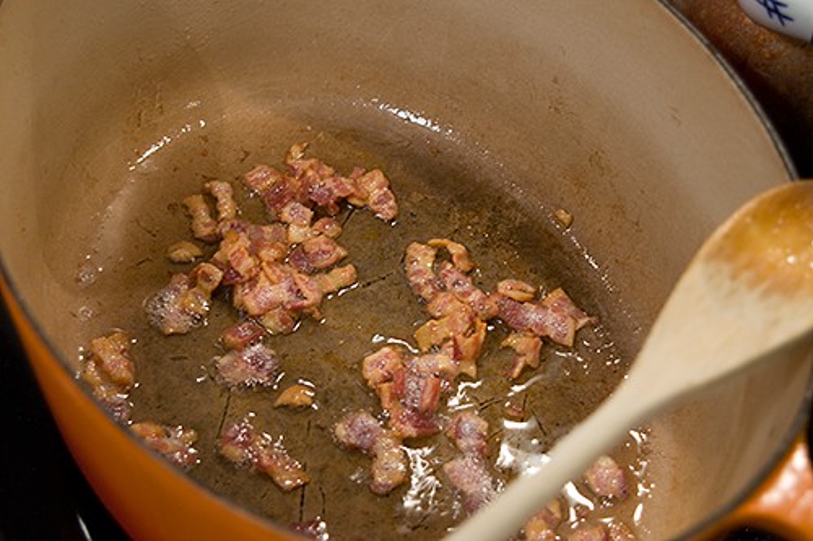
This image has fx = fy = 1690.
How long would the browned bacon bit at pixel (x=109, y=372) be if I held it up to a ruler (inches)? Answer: 1.1 in
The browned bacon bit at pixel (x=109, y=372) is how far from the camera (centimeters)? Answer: 58.1 cm
